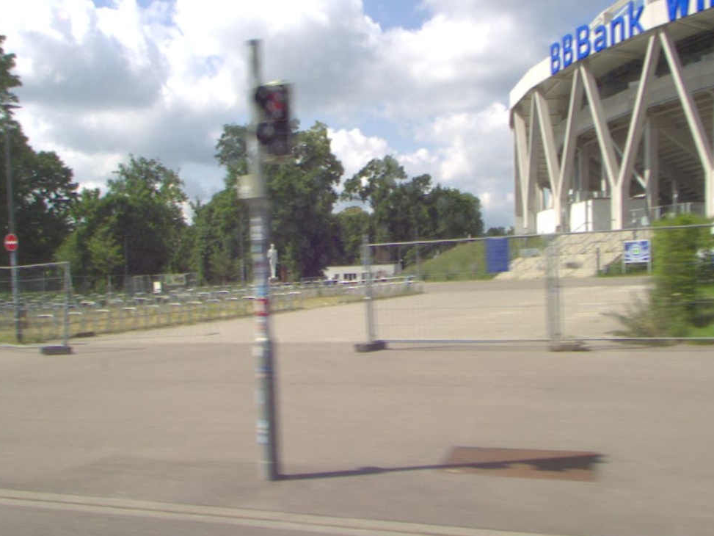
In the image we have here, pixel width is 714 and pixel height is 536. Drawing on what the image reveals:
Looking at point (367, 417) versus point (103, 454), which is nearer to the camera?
point (103, 454)

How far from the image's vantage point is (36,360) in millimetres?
14989

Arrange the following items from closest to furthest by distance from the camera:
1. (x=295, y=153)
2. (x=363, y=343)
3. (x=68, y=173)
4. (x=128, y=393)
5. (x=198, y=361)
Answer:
(x=295, y=153) → (x=128, y=393) → (x=198, y=361) → (x=363, y=343) → (x=68, y=173)

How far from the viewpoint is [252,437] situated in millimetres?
7417

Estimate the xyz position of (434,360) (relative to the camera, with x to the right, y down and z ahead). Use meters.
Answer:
(1.35, 1.56, 12.67)

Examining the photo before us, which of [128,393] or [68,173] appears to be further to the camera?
[68,173]

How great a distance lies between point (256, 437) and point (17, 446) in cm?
257

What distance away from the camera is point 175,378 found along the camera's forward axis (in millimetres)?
11814

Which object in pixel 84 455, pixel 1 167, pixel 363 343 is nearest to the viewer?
pixel 84 455

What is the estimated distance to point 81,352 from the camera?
16.2m

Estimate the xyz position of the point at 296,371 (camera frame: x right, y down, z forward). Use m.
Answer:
(-1.00, 1.67, 11.86)

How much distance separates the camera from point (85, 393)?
10556mm

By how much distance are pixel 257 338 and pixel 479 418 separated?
1113 cm

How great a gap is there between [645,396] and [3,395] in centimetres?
915

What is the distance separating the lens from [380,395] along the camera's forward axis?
31.6 ft

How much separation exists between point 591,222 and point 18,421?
72.9m

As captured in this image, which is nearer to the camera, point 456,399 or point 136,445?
point 136,445

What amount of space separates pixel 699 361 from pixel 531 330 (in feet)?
19.3

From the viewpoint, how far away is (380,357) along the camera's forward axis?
13.3 metres

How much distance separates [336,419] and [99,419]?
2980mm

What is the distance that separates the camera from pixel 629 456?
622cm

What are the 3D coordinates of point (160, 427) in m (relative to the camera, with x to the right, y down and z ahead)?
(-2.27, 1.76, 8.10)

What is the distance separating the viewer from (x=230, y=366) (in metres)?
12.9
